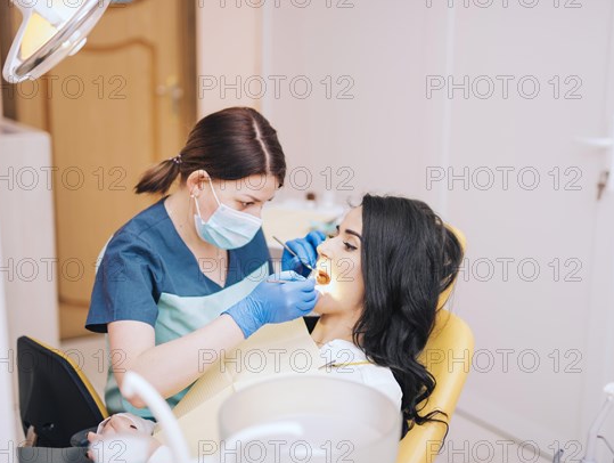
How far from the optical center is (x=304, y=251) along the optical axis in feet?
6.03

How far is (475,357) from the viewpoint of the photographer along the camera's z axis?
2818 mm

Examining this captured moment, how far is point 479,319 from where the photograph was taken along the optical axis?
2797 mm

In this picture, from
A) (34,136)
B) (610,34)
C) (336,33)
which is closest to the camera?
(610,34)

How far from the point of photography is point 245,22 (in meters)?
3.63

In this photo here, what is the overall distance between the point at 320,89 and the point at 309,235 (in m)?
1.60

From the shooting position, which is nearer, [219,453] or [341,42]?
[219,453]

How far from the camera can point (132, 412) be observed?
164 centimetres

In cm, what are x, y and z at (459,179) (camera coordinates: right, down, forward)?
(54, -18, 276)

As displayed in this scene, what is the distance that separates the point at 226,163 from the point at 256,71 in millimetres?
2098

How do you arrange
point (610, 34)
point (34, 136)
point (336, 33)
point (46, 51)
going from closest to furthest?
point (46, 51) → point (610, 34) → point (34, 136) → point (336, 33)

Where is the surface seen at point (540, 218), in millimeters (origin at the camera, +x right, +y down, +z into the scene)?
(749, -42, 2504)

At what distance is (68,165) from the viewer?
3378 mm

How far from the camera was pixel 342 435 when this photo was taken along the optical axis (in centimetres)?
110

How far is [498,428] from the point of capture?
8.93 ft

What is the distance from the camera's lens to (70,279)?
3.48 metres

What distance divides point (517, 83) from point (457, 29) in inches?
12.8

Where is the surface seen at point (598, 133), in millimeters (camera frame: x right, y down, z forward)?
(861, -288, 2307)

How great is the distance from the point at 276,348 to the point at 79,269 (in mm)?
1997

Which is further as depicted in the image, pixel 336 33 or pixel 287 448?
pixel 336 33

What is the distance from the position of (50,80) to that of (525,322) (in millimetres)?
2124

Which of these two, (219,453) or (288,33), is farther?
(288,33)

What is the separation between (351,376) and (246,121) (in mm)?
596
